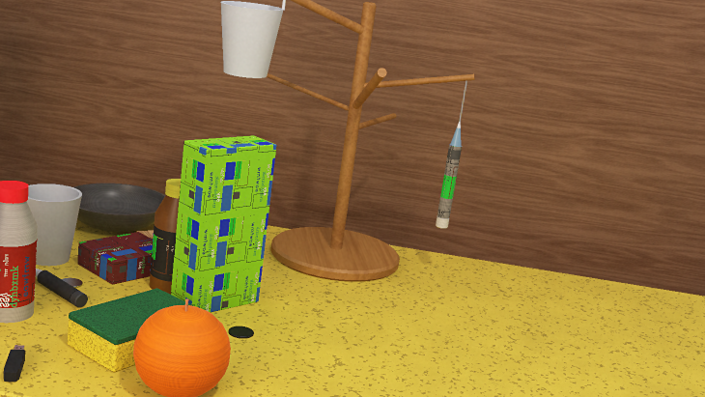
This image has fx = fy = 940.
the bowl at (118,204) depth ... 121.0 cm
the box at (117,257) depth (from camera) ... 99.0 cm
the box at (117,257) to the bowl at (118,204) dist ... 23.3 cm
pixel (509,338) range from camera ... 99.6 cm
